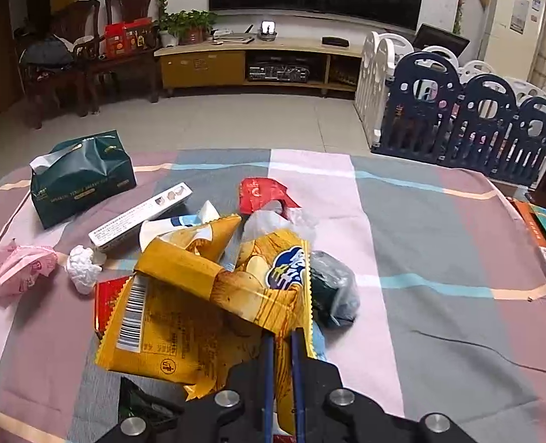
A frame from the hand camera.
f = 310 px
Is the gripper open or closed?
The gripper looks closed, with its fingers close together.
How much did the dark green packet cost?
Can't tell from the photo.
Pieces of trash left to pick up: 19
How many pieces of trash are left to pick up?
There are 19 pieces of trash left to pick up.
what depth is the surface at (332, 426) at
approx. 6.4 centimeters
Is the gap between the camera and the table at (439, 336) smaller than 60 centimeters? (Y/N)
Y
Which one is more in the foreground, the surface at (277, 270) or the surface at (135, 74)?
the surface at (277, 270)
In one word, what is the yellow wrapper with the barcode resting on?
Table
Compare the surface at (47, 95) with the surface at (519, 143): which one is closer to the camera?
the surface at (519, 143)
